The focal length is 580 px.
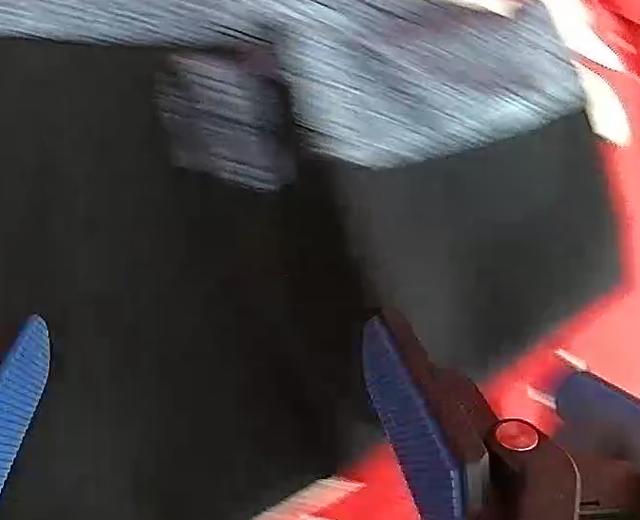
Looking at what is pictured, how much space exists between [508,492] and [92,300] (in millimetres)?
124

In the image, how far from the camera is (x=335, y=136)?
0.618 ft

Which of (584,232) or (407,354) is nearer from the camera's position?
(407,354)

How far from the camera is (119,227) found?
0.540 ft

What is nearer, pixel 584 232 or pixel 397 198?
pixel 397 198

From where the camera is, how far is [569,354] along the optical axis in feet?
1.054

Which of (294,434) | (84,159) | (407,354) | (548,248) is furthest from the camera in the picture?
(548,248)

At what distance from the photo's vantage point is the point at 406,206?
203 millimetres

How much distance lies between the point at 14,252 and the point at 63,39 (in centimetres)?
6.6

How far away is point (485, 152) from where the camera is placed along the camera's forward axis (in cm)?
22.9

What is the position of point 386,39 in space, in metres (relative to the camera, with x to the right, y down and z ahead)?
(0.027, -0.082, 0.211)

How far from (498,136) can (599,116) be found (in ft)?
0.697

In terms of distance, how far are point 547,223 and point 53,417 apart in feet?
0.690

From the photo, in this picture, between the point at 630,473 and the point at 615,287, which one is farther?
the point at 615,287

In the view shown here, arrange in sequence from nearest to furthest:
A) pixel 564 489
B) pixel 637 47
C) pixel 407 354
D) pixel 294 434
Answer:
pixel 564 489, pixel 407 354, pixel 294 434, pixel 637 47

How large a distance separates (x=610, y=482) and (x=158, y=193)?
0.474 feet

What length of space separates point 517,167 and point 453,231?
0.163ft

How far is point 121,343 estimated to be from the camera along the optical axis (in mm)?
163

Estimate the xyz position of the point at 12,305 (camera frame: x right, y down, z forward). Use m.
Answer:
(-0.082, 0.014, 0.142)

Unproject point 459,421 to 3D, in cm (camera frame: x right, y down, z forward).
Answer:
(2.3, 2.6, 9.0)

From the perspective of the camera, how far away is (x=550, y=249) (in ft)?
0.819

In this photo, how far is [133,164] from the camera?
16.7 cm

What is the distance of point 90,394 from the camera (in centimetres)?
15.6
